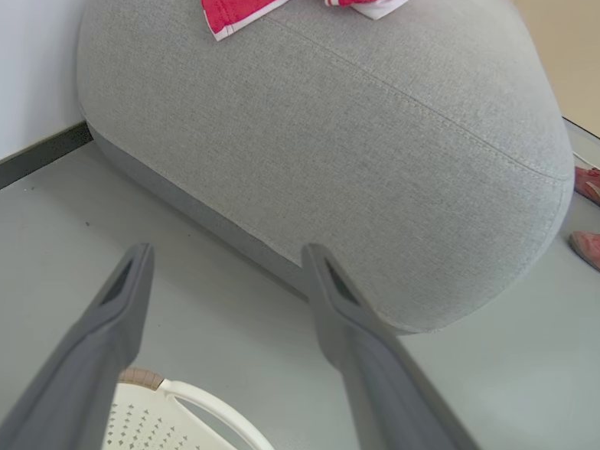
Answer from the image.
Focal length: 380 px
Which of pixel <164, 30> and pixel <101, 98> is the camera farther from?
=> Between pixel <164, 30> and pixel <101, 98>, the object deeper in the scene is pixel <101, 98>.
In this picture, how far from the camera is the seat @ <343, 135>?
=> The camera is separated from the seat @ <343, 135> by 34.3cm.
how about pixel <514, 233>, is it farther than 50cm from the camera
=> no
Pixel <183, 366> is how far from the camera?
=> Along the camera's viewing axis, pixel <183, 366> is 42.0cm out.
What's the spatial distance between the seat @ <343, 135> and pixel <393, 383>?
=> The distance from the seat @ <343, 135> to pixel <393, 383> is 29.5cm.
How far away does pixel <393, 383> sit from the point where this was shot?
=> Relative to the camera, pixel <393, 383> sits at a depth of 6.9cm.
Estimate the real-world distance between pixel <101, 98> and pixel <514, 233>.
=> The estimated distance from pixel <514, 233> to pixel <101, 98> is 45.5cm.
How far away does pixel <495, 345> sit from the point where this was shot?
=> Pixel <495, 345> sits 68.2cm from the camera.
